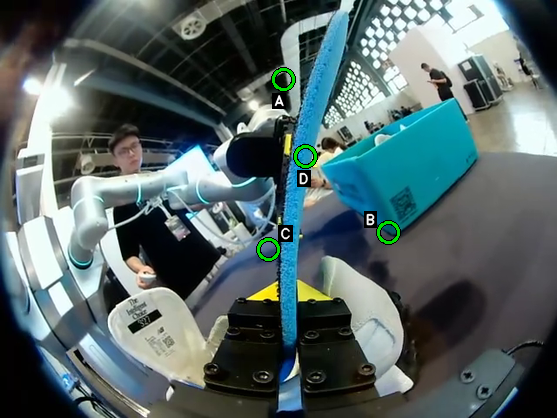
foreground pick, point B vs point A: Point B.
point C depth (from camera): 2 feet.
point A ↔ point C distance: 23 feet.
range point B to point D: 1 foot.
